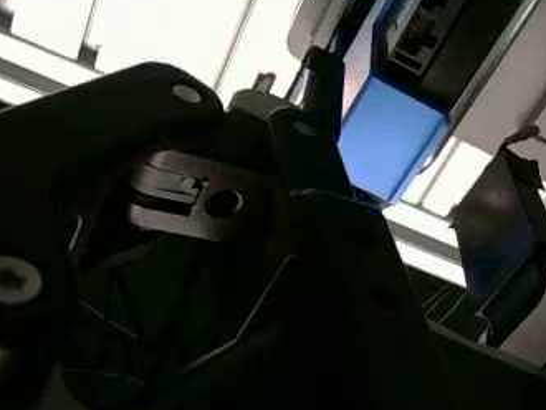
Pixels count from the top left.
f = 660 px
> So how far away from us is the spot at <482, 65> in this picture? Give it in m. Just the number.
0.141
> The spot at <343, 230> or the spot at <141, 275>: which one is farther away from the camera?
spot at <141, 275>
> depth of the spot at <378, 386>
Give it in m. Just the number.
0.068
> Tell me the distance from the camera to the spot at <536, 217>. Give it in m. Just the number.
0.123
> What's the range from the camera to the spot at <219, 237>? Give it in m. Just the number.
0.105
